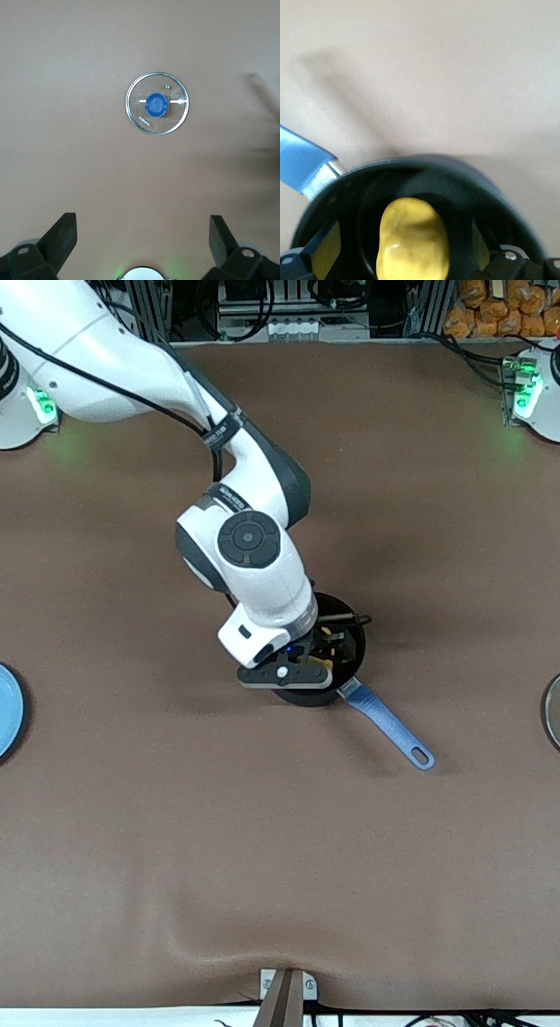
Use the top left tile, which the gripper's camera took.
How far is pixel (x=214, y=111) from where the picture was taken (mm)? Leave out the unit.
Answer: 612
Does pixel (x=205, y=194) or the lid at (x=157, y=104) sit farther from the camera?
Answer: pixel (x=205, y=194)
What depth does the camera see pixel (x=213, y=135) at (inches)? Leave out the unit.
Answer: 24.5
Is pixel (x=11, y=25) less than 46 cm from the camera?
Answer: no
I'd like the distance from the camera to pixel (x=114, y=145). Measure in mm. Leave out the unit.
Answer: 658
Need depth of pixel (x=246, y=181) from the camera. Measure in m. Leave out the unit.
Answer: 0.635
